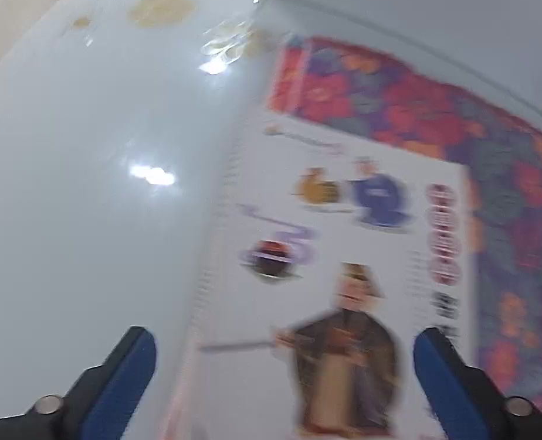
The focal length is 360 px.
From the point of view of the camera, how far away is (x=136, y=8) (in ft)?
1.25

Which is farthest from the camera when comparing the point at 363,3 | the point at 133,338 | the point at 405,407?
the point at 363,3

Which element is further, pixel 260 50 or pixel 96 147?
pixel 260 50

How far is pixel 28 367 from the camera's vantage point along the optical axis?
0.689 feet

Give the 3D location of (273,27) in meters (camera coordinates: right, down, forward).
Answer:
(0.001, -0.231, 0.389)

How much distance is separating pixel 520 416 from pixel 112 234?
10.83 inches

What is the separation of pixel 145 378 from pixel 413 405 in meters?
0.15

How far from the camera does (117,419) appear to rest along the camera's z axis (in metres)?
0.08

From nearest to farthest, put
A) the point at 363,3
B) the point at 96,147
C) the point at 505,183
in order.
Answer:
1. the point at 96,147
2. the point at 505,183
3. the point at 363,3

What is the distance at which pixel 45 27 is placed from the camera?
13.87 inches

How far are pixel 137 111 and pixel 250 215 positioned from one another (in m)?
0.19

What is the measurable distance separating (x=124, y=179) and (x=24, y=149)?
0.12 m

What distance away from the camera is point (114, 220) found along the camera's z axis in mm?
268

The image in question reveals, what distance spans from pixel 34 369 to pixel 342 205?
25.2 cm

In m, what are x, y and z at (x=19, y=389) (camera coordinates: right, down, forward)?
(-0.192, 0.125, 0.201)

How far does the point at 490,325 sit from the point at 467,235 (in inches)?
4.18

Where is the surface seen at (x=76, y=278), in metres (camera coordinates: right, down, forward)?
(-0.148, 0.043, 0.245)

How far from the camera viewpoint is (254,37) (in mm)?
378

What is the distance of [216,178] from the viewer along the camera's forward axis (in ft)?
0.97

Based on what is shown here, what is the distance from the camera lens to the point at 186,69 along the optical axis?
0.34 metres

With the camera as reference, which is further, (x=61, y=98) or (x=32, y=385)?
(x=61, y=98)

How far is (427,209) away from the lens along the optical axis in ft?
0.76
